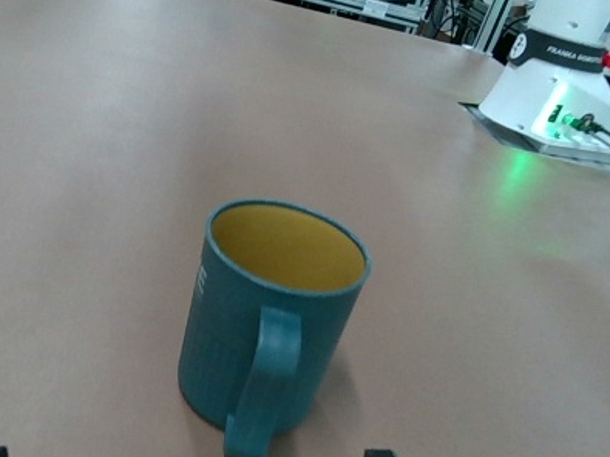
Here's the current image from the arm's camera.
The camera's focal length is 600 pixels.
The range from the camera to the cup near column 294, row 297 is 25.1 cm.
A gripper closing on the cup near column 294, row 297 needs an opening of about 7.1 cm.
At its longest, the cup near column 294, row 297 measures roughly 11.8 cm.
